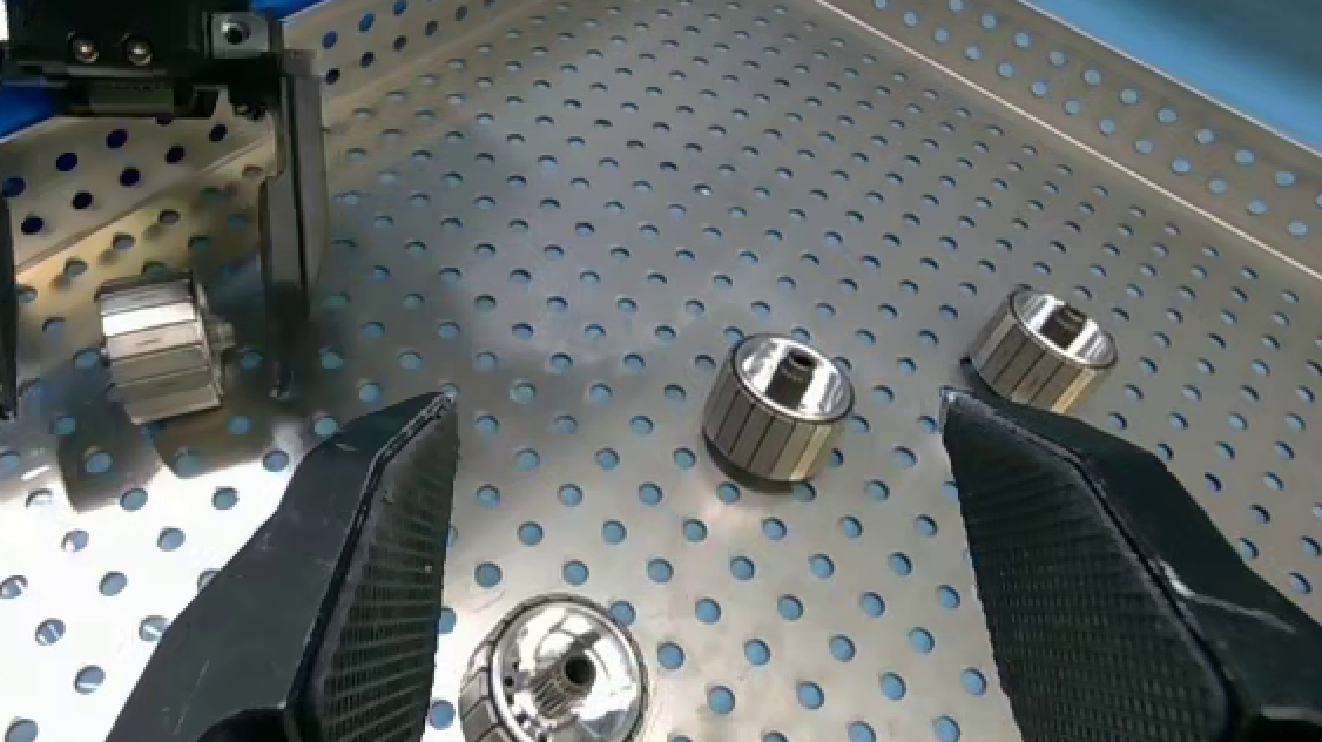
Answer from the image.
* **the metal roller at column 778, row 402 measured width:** 3.4 centimetres
